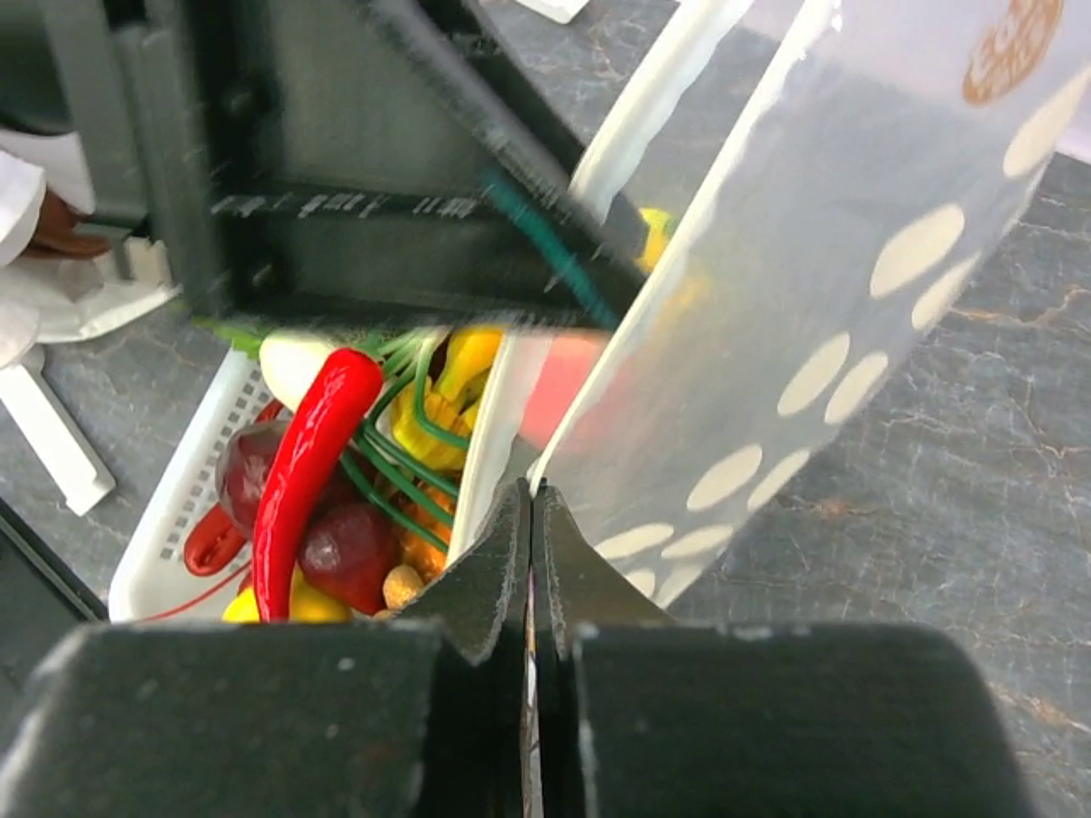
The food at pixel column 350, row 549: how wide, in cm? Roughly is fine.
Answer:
Approximately 5 centimetres
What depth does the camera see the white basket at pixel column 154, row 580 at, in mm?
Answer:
Approximately 406 millimetres
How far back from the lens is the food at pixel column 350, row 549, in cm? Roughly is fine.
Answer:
Approximately 34 centimetres
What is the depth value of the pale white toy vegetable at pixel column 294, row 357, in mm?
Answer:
Approximately 400 millimetres
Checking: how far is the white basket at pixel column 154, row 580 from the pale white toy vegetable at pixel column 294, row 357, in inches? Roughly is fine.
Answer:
Approximately 6 inches
